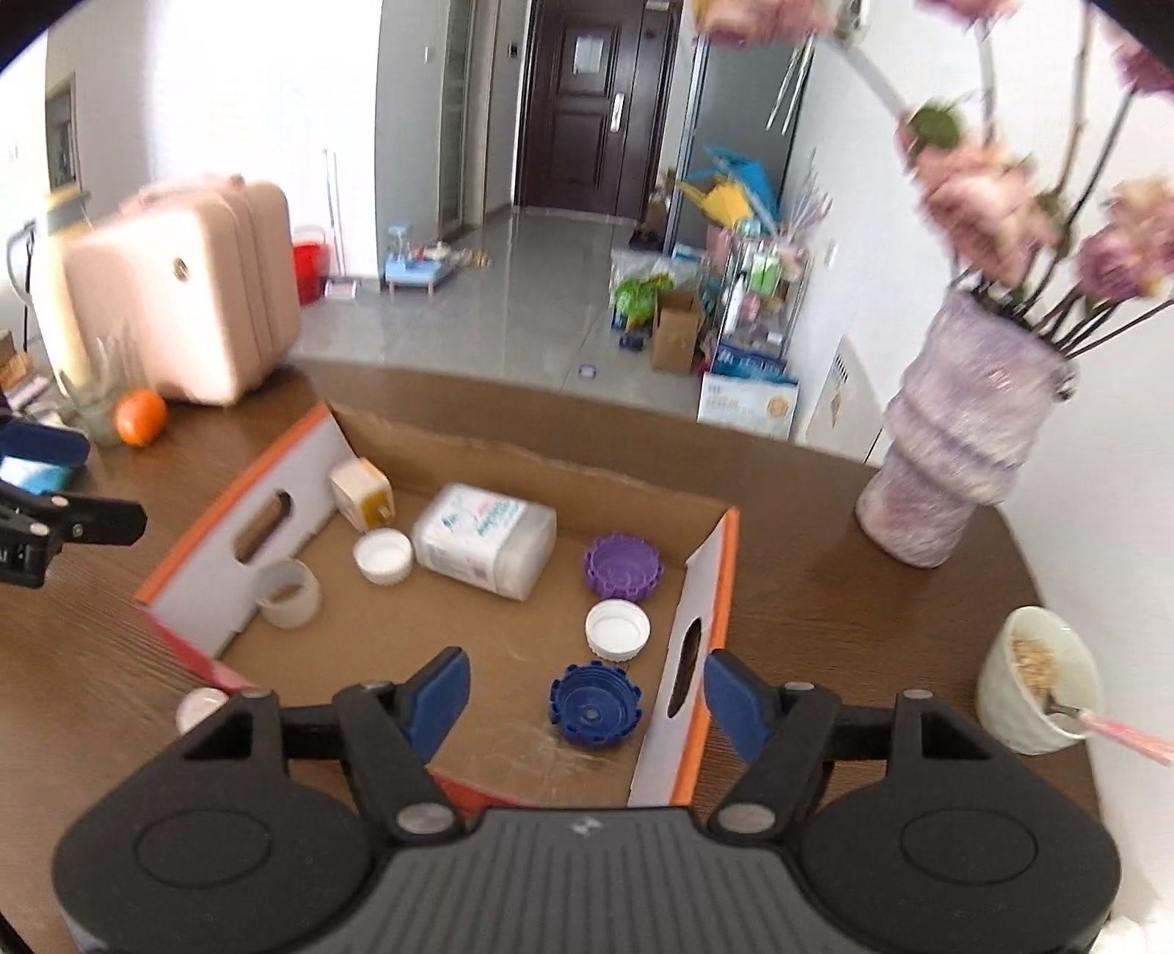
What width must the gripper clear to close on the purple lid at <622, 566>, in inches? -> 2.1 in
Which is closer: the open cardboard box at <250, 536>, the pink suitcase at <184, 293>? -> The open cardboard box
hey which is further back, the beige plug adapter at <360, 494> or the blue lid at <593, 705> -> The beige plug adapter
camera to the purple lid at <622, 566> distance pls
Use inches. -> 14.7 in
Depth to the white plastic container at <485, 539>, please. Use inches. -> 13.6 in
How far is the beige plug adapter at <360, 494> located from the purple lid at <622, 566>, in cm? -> 19.3 cm
